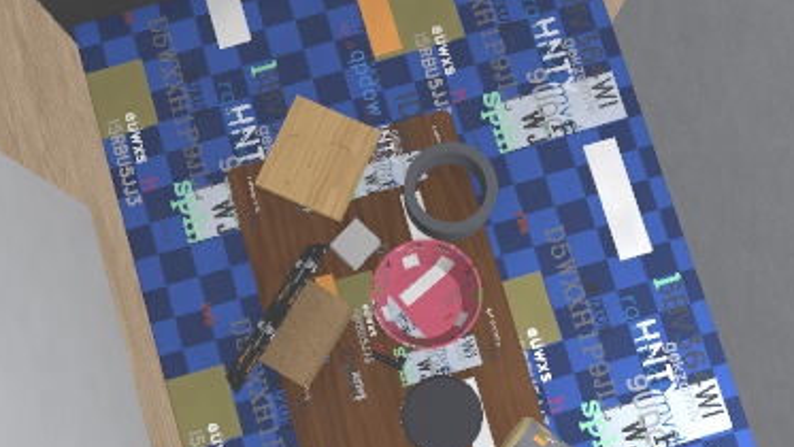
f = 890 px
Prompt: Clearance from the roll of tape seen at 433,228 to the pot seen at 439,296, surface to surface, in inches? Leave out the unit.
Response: 0.6

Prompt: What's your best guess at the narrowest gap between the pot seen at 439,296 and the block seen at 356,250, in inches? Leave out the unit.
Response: 1.1

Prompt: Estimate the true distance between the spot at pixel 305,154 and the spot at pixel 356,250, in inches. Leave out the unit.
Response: 5.0

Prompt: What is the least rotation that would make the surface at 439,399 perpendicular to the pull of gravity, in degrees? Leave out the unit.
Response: 0

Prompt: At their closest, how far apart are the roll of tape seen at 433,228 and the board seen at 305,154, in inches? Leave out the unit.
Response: 1.9

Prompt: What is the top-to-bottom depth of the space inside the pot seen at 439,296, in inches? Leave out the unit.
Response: 2.6

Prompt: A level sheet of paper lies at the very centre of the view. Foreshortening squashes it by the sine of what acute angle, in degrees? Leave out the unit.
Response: 79

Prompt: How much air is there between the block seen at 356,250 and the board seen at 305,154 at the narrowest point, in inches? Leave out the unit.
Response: 0.6

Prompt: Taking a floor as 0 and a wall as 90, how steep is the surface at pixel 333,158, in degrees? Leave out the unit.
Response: 1

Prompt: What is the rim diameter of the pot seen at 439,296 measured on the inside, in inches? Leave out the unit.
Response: 4.2

